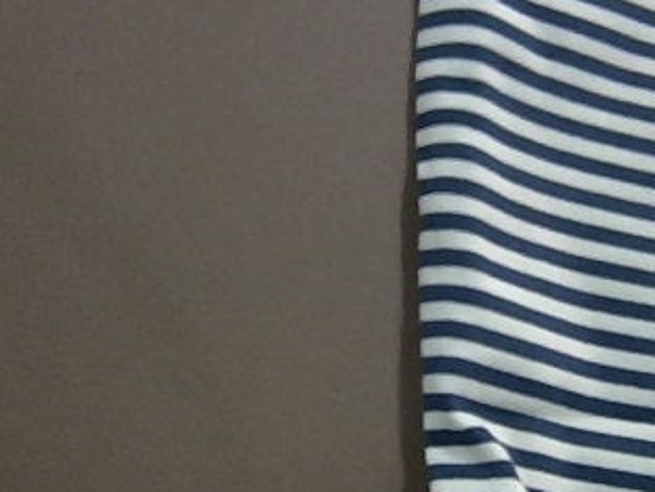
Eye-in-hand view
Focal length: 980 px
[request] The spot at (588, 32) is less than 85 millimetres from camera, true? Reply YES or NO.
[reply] NO
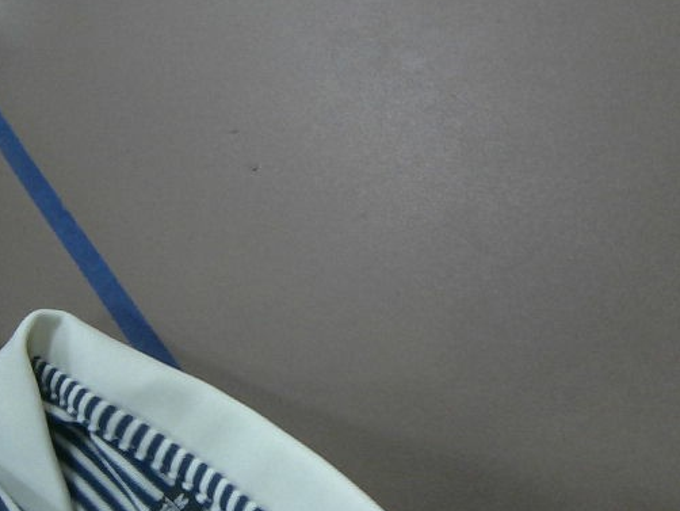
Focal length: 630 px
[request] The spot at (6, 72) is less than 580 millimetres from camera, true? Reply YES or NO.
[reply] YES
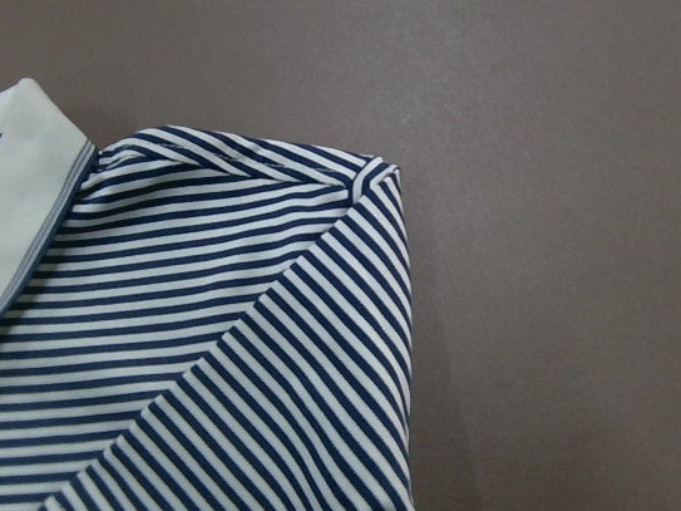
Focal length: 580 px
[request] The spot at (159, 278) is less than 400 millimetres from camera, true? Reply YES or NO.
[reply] YES
